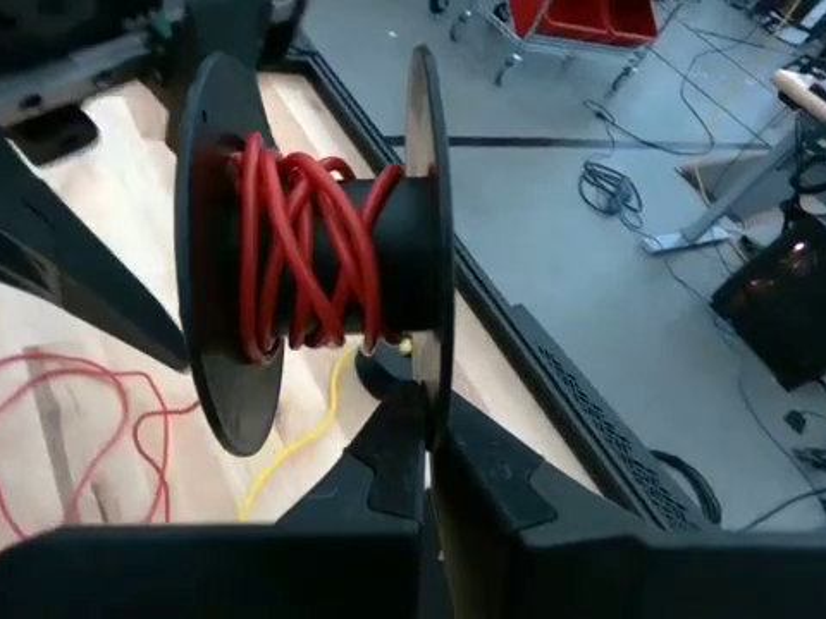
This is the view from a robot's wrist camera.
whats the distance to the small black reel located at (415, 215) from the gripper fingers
37 mm
